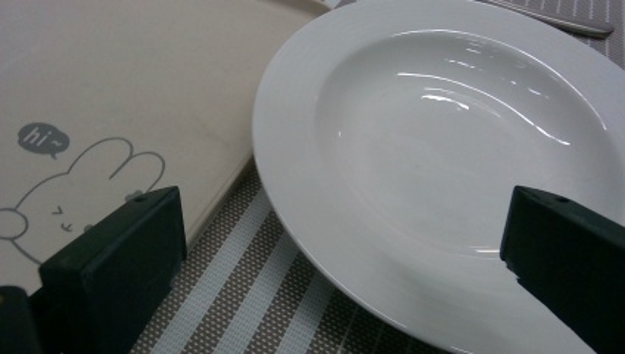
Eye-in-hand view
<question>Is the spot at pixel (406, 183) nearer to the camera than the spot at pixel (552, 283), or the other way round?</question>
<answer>The spot at pixel (552, 283) sits closer.</answer>
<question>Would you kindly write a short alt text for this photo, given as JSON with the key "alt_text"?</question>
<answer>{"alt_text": "An empty white plate on a striped woven mat, beside a pale item with a cartoon drawing, seen between two dark gripper fingers."}</answer>
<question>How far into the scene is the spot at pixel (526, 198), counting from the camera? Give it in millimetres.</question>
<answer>It's 80 mm away.</answer>
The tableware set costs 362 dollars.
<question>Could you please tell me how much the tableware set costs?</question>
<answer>362 dollars</answer>
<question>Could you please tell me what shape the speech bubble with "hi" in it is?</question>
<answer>The speech bubble is roughly oval, with a small pointed tail.</answer>
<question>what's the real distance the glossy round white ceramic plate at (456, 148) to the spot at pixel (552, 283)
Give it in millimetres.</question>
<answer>It comes to 116 mm.</answer>
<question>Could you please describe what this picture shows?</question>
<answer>The picture shows a shiny, empty white plate on a grey striped mat next to a cream-coloured item printed with a cartoon character, with two dark gripper fingers in the foreground.</answer>
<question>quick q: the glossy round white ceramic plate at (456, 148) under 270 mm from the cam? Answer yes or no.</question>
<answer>yes</answer>
